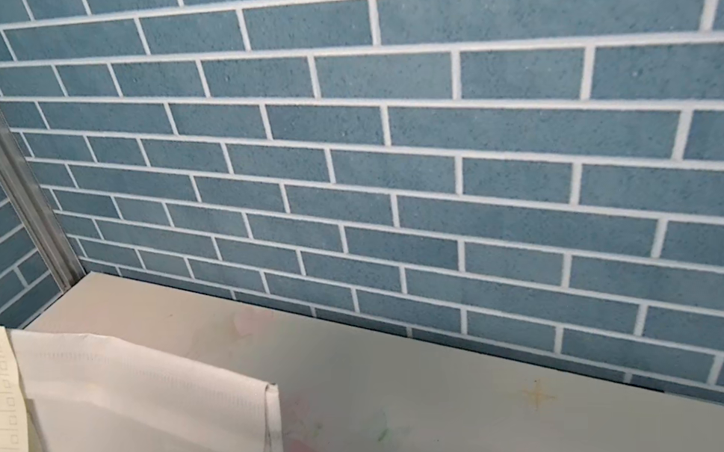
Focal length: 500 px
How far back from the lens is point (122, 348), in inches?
9.2
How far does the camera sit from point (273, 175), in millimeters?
540
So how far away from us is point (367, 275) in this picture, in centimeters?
57.0
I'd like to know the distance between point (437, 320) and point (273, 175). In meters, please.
0.236
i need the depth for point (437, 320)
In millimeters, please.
569
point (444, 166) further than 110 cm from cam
no
